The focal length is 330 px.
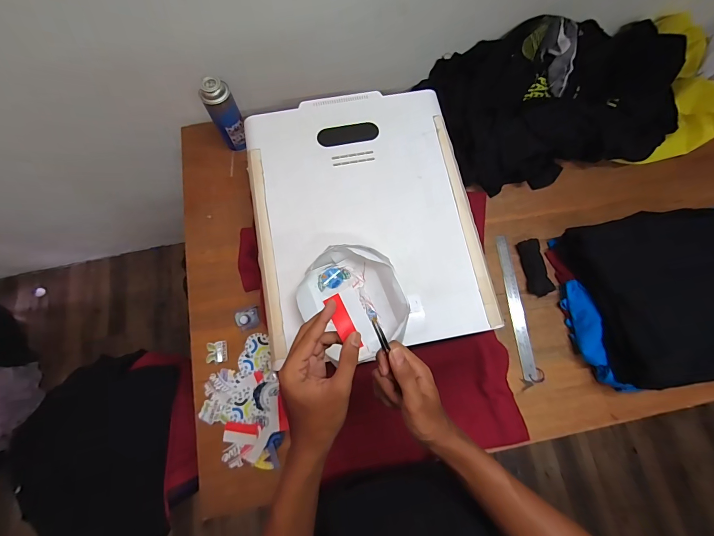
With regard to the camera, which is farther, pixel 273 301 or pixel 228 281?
pixel 228 281

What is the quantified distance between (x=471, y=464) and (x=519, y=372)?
395mm

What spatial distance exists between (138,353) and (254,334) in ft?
1.841

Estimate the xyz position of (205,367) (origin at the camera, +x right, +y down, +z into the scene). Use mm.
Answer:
(-314, 207, 683)

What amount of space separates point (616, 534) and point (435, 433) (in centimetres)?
154.9

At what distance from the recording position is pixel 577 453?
135.9cm

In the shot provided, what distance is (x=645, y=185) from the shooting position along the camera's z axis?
0.836m

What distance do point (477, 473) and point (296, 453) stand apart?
20.2 cm

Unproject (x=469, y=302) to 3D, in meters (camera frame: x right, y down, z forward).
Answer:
(0.197, 0.060, 0.576)

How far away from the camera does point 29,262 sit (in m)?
1.458

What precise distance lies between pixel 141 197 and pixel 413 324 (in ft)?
4.941

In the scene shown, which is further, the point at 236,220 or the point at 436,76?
the point at 436,76

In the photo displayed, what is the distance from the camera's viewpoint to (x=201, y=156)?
845mm

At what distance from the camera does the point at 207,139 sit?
857 mm

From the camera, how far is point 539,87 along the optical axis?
77.5cm

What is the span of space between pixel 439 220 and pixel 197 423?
61.7cm

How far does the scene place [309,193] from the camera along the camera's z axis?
0.625 metres

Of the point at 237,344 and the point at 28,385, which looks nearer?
the point at 237,344

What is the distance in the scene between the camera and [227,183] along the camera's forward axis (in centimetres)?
81.4

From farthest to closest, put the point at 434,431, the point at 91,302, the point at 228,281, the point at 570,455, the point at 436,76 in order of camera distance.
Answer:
the point at 91,302 > the point at 570,455 > the point at 436,76 > the point at 228,281 > the point at 434,431

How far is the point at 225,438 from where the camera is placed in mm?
644

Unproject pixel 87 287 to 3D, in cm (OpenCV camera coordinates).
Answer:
(-127.0, 9.3, 154.9)

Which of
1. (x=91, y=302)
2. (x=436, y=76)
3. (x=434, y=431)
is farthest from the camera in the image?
(x=91, y=302)
